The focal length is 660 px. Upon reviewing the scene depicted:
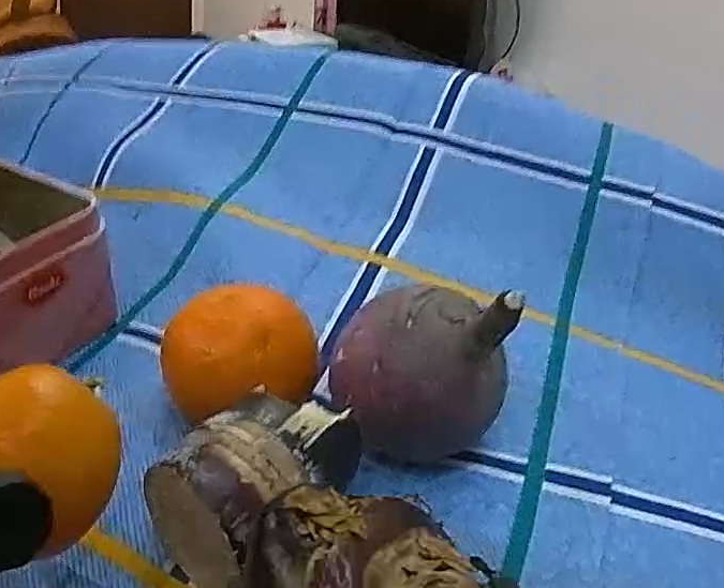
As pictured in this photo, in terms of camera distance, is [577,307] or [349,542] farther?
[577,307]

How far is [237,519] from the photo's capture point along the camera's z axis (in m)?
0.127

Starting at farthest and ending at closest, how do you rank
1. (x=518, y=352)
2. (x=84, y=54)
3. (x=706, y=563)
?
(x=84, y=54)
(x=518, y=352)
(x=706, y=563)

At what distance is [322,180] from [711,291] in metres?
0.180

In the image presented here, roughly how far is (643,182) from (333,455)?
0.205 meters

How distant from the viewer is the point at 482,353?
17.0cm

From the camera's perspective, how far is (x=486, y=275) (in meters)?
0.266

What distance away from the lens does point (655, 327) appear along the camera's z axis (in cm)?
25.1

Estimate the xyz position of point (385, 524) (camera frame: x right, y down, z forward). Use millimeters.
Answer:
(4, 37, 102)

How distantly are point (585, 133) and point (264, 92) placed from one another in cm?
16.5

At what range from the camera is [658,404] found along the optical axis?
0.704 ft

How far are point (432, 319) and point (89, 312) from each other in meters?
0.126

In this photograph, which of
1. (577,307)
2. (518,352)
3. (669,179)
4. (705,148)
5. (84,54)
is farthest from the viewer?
(705,148)

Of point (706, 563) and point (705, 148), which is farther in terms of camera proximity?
point (705, 148)

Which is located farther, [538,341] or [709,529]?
[538,341]

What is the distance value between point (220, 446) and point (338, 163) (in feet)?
0.645

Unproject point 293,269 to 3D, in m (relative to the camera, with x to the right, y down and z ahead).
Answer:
(-0.027, -0.010, 0.263)

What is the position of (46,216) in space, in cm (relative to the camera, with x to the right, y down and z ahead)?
(-12.5, -3.5, 24.3)

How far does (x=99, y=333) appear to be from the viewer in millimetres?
229

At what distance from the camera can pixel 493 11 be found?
1665 millimetres

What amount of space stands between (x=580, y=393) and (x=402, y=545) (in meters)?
0.136

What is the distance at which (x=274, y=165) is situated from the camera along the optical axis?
12.31 inches

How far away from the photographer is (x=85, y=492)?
11.4 centimetres
